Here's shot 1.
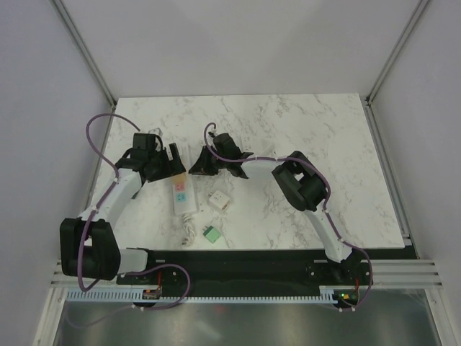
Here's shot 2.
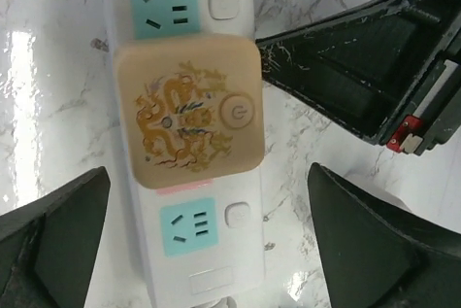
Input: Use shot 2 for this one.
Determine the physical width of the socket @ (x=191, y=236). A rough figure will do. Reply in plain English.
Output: The breadth of the socket @ (x=191, y=236) is about 3 centimetres.
